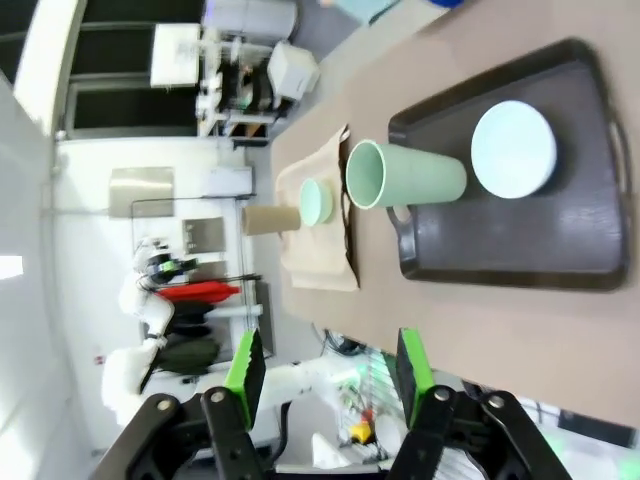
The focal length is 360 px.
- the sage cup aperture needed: 7.3 cm
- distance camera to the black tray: 39.6 cm
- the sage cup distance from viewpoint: 43.7 cm
